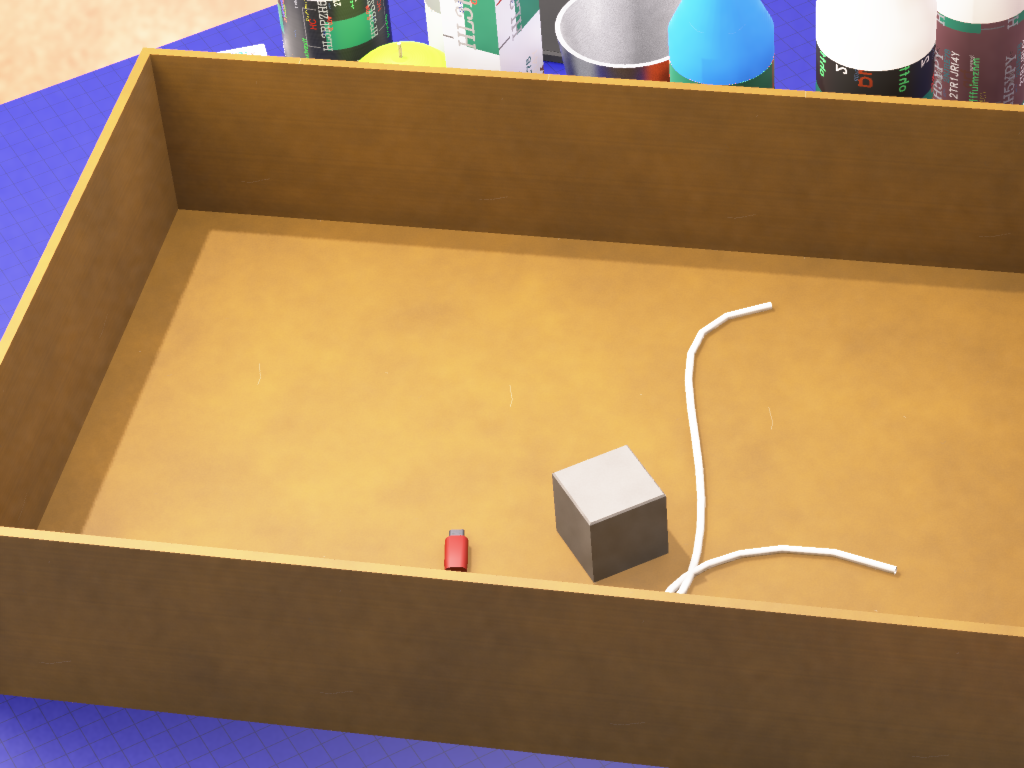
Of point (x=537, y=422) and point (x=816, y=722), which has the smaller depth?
Point (x=816, y=722).

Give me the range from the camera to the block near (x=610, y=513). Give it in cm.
Approximately 152 cm.

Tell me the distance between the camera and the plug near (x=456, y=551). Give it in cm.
Approximately 156 cm.

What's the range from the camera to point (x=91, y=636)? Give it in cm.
Approximately 148 cm.

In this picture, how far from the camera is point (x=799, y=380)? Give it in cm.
Approximately 165 cm.

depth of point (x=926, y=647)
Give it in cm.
Approximately 136 cm.

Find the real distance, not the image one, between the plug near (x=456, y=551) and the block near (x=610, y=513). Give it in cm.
Approximately 9 cm.

